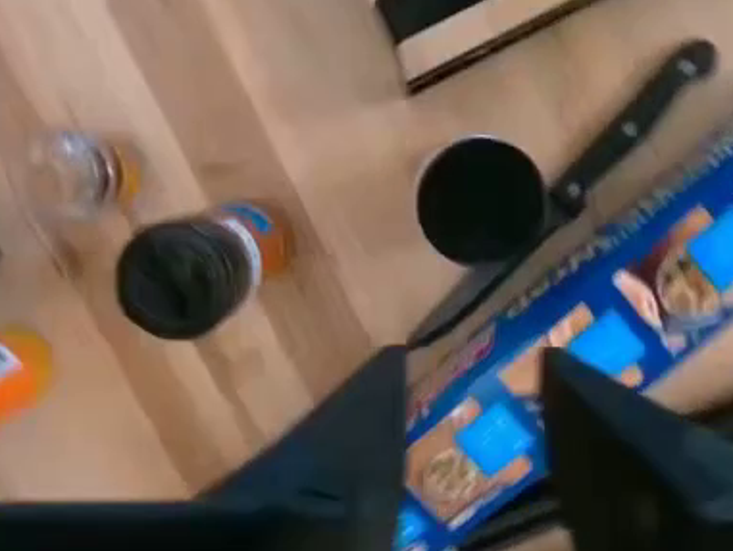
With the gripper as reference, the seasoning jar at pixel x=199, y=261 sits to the left.
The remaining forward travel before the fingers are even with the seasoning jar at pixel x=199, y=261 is 4.3 inches.
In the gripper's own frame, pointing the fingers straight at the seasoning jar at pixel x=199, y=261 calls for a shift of 3.5 inches to the left and 0.8 inches down.
